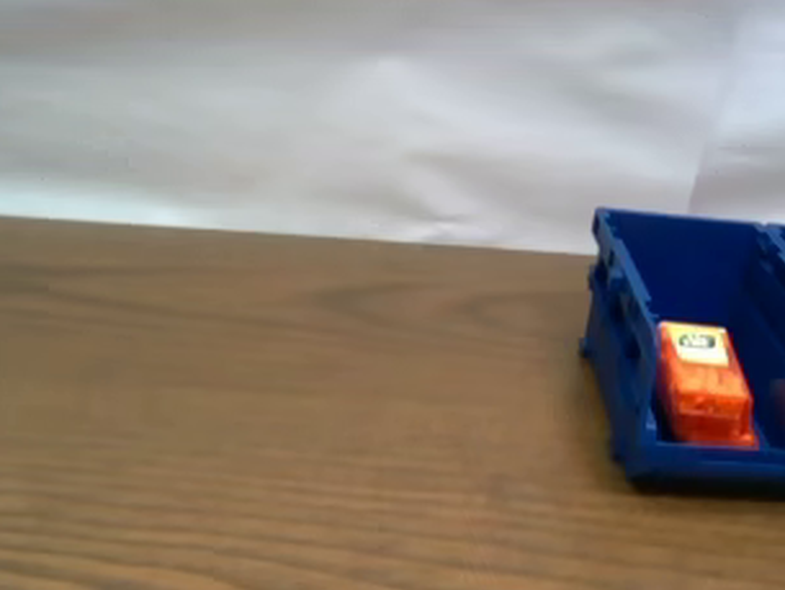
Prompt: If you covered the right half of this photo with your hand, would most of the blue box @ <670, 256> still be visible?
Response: no

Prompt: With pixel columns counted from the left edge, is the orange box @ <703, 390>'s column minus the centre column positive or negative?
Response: positive

